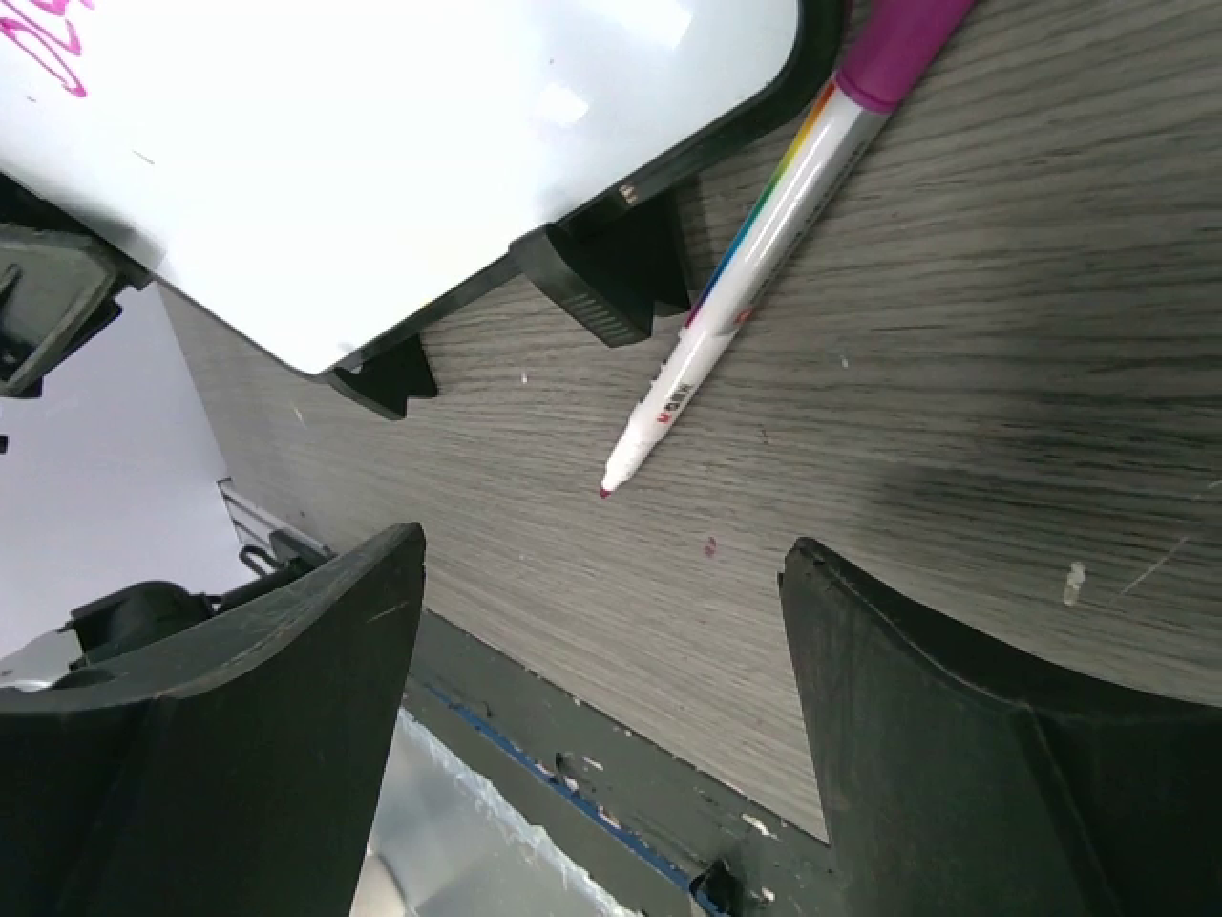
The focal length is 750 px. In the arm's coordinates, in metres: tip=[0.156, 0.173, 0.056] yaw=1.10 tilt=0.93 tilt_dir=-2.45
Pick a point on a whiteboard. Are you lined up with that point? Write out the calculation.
Whiteboard: at (316, 163)
Going straight down, the gripper lands at: (749, 474)
Gap right in the image: about -0.086 m
Gap up in the image: about 0.063 m
Image right, in the arm's axes = (cos(yaw), sin(yaw)) = (cos(1.10), sin(1.10)) = (0.454, 0.891)
Image up, in the arm's axes = (-sin(yaw), cos(yaw)) = (-0.891, 0.454)
Move = gap right * image right + gap up * image up = -0.086 * (0.454, 0.891) + 0.063 * (-0.891, 0.454) = (-0.095, -0.048) m
Goal = tip + move = (0.156, 0.173) + (-0.095, -0.048) = (0.061, 0.125) m
Distance to move = sqrt((-0.095)^2 + (-0.048)^2) = 0.106 m
Lined up (within 0.02 m)? 0.106 >= 0.02, so no
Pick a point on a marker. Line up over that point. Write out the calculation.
Marker: at (905, 33)
Going straight down, the gripper lands at: (749, 474)
Gap right in the image: about 0.026 m
Gap up in the image: about 0.091 m
Image right, in the arm's axes = (cos(yaw), sin(yaw)) = (cos(1.10), sin(1.10)) = (0.454, 0.891)
Image up, in the arm's axes = (-sin(yaw), cos(yaw)) = (-0.891, 0.454)
Move = gap right * image right + gap up * image up = 0.026 * (0.454, 0.891) + 0.091 * (-0.891, 0.454) = (-0.069, 0.064) m
Goal = tip + move = (0.156, 0.173) + (-0.069, 0.064) = (0.087, 0.237) m
Distance to move = sqrt((-0.069)^2 + 0.064^2) = 0.094 m
Lined up to begin with (within 0.02 m)? 0.094 >= 0.02, so no
